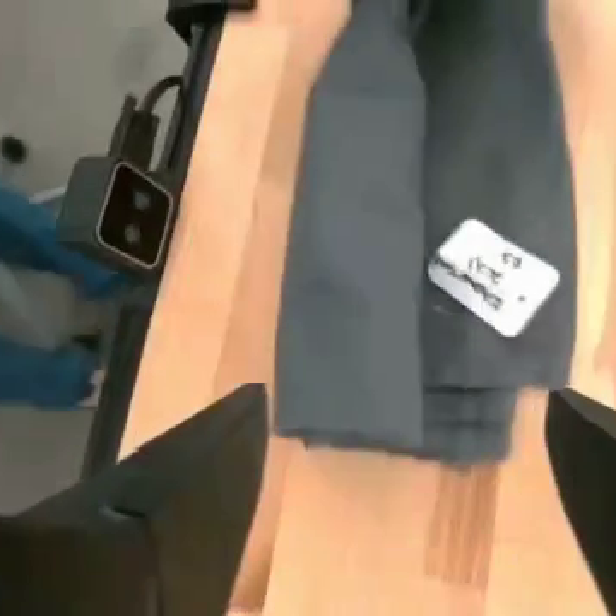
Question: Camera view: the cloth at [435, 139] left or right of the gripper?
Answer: Right.

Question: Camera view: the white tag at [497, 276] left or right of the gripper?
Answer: Right.

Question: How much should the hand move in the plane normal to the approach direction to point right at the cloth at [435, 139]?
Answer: Right: 2.5 centimetres, then up: 3.9 centimetres.

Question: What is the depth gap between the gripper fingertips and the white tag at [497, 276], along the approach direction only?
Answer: Approximately 14.0 centimetres.

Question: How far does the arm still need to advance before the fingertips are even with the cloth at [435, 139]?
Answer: Approximately 18.6 centimetres.

